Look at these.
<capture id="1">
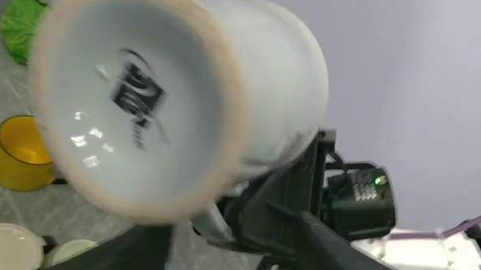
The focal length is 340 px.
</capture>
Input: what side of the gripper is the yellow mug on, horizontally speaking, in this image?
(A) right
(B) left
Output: (B)
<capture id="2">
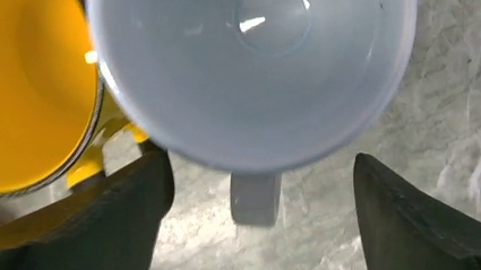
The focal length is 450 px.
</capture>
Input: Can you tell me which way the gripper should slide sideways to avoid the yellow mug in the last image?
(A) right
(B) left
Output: (A)
